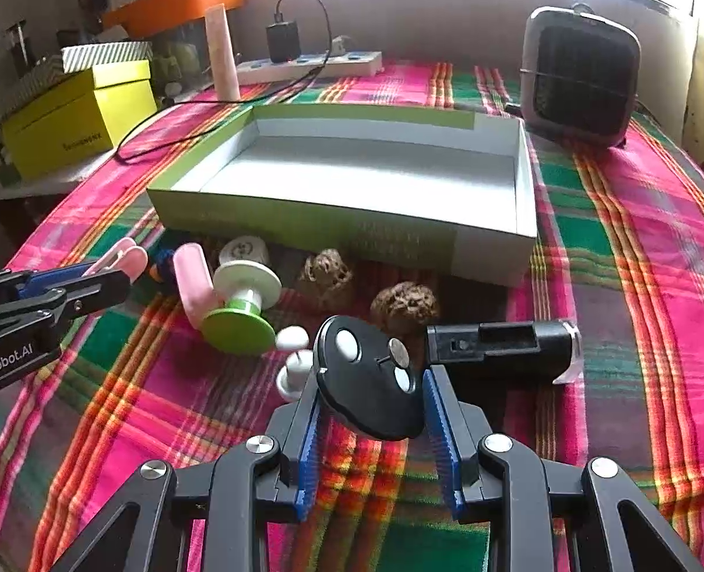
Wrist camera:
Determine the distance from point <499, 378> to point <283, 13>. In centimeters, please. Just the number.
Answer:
74
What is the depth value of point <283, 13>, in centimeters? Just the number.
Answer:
55
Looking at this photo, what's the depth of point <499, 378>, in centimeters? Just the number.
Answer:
13
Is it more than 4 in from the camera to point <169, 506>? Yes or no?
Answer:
No.
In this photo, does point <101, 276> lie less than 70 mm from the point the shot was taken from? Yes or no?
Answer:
No.
